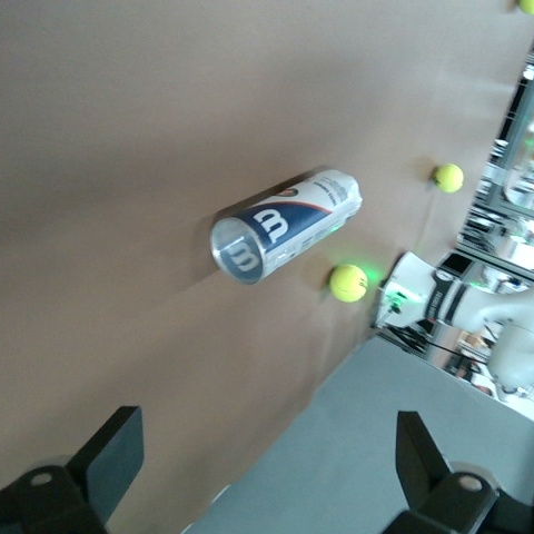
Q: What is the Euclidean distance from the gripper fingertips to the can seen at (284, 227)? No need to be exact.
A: approximately 12 inches
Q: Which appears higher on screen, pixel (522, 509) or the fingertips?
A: the fingertips
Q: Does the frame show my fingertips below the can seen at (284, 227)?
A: yes
